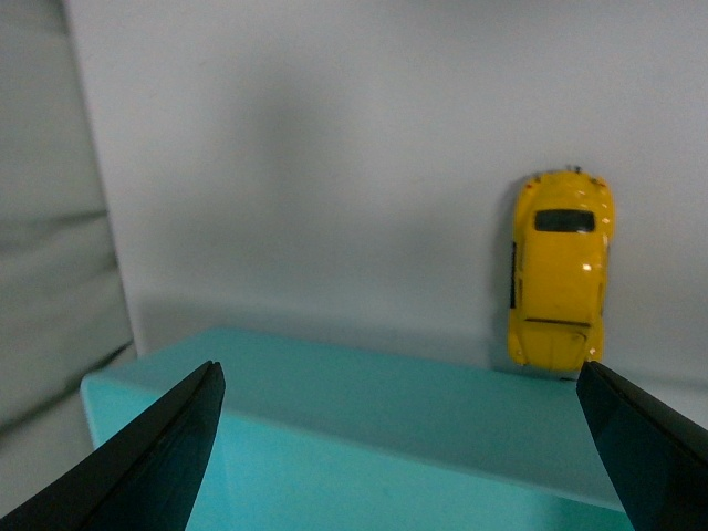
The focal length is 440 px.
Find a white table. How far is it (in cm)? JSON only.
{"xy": [332, 166], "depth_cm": 27.3}
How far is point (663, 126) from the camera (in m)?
0.202
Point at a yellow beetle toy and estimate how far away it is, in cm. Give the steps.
Location: (559, 271)
Opposite edges: (554, 373), (567, 170)
Size in pixels = sqrt((567 - 554)^2 + (373 - 170)^2) = 203 px
Real size: about 10.0 cm
Distance = focal length * real size / size in pixels = 440 * 10.0 / 203 = 21.7 cm
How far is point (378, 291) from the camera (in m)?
0.283
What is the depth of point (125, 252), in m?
0.361
